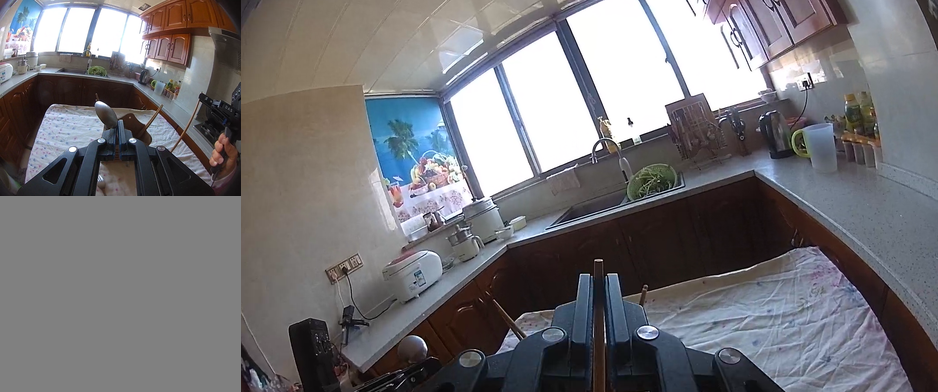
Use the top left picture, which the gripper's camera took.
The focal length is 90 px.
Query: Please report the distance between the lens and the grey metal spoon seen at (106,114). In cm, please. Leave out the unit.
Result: 10.0
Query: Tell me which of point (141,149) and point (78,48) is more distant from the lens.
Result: point (78,48)
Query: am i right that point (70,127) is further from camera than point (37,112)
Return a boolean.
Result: False
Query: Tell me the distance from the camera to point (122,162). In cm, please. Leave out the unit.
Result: 29.0
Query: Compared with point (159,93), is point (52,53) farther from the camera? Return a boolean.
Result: True
